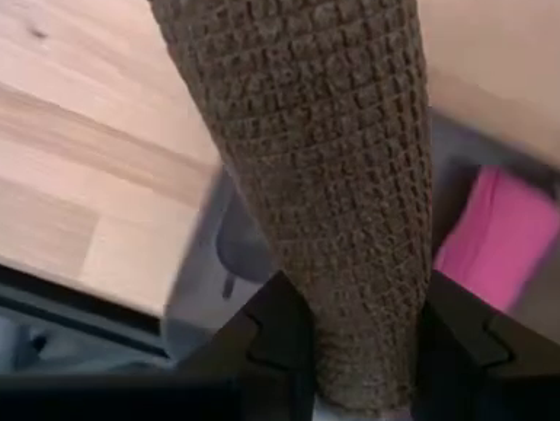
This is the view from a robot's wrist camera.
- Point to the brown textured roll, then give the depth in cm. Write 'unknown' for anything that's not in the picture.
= (303, 137), 6.8 cm
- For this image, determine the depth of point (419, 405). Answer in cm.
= 8.4
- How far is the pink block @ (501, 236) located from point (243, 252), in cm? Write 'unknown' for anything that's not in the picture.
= 13.6
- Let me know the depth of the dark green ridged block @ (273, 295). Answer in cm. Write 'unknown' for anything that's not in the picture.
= unknown
